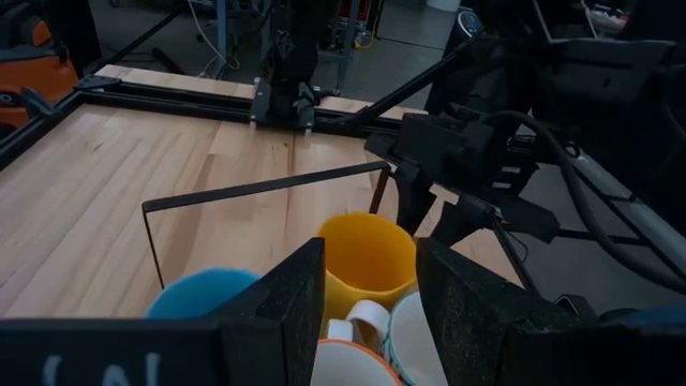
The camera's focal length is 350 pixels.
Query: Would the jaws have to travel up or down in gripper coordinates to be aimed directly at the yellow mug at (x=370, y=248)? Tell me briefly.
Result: Shift down.
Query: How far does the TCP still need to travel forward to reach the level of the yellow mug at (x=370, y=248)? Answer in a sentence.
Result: The approach depth from the fingertips to the yellow mug at (x=370, y=248) is about 0.194 metres.
